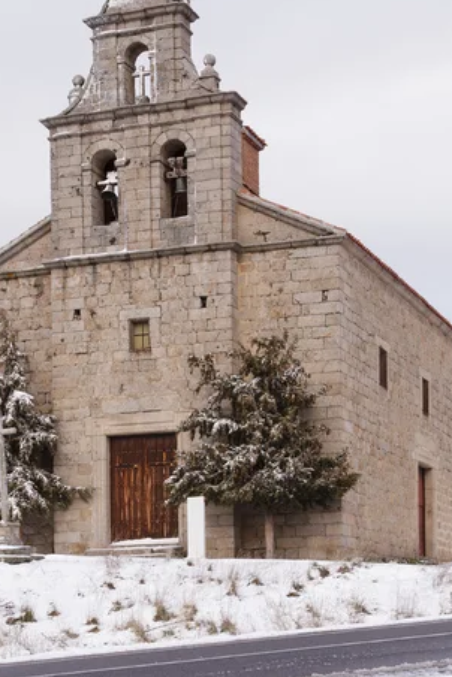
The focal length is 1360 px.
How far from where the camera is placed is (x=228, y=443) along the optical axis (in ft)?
85.7

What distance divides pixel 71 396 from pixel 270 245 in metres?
5.19

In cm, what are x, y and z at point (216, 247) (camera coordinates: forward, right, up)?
(2738, -20, 184)

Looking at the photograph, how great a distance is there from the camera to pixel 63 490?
1087 inches

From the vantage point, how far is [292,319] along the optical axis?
27.1 m

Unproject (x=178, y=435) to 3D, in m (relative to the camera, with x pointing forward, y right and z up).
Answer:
(27.26, -0.95, -1.95)

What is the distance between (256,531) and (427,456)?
27.0 ft

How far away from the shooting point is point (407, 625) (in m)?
17.0

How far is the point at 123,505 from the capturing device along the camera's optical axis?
27.8m

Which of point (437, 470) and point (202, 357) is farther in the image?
point (437, 470)

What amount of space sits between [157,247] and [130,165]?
1.95 metres

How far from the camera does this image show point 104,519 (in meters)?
27.5

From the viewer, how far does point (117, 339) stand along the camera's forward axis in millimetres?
27917

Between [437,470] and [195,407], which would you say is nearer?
[195,407]

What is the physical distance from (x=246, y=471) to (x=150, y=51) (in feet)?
30.9

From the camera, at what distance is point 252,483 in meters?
25.1

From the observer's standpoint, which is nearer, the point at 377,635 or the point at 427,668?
the point at 427,668

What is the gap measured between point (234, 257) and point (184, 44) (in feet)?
15.8

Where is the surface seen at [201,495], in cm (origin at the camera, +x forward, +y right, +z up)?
(2562, -47, -296)

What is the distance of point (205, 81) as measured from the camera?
2825cm

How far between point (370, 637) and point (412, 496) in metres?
16.7

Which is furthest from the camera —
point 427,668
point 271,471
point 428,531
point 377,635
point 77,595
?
point 428,531

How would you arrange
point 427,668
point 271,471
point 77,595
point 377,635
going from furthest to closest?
point 271,471 > point 77,595 > point 377,635 > point 427,668
